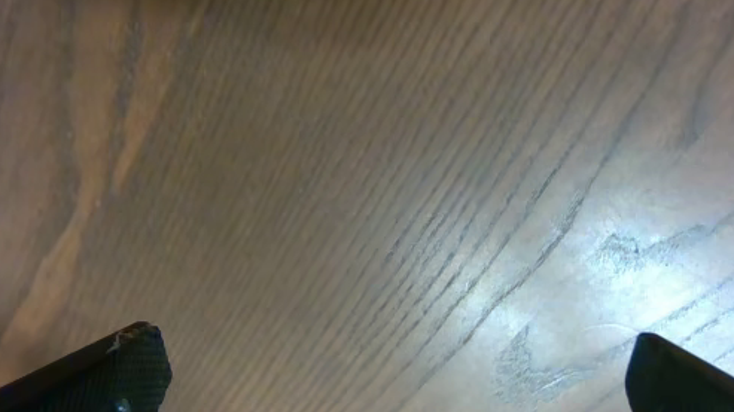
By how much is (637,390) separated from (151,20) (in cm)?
19.2

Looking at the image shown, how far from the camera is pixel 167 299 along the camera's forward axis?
0.750ft

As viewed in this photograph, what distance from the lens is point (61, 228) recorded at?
0.724ft

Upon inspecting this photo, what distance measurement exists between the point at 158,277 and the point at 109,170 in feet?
0.172

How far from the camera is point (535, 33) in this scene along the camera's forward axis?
167 mm

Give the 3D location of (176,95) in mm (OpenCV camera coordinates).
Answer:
(-75, -43, 192)

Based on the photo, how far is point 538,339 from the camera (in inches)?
8.40

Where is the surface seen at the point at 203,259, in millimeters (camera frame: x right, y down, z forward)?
(-72, 24, 218)

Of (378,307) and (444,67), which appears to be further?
(378,307)

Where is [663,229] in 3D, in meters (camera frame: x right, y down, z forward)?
(0.119, 0.010, 0.188)

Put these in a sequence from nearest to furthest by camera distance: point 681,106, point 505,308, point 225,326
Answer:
1. point 681,106
2. point 505,308
3. point 225,326

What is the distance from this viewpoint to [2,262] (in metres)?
0.232

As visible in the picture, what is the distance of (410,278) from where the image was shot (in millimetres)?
209

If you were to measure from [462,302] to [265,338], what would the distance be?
0.305 feet

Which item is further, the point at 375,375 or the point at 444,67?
the point at 375,375

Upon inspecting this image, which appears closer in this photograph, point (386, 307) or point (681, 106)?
point (681, 106)

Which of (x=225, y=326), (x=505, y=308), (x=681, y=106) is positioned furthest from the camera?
(x=225, y=326)

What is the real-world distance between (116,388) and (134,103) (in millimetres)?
141

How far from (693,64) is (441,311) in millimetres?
137

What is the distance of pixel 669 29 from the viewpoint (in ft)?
0.529

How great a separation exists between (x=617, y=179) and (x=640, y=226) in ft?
0.077

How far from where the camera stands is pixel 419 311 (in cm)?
21.5

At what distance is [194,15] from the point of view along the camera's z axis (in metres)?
0.179
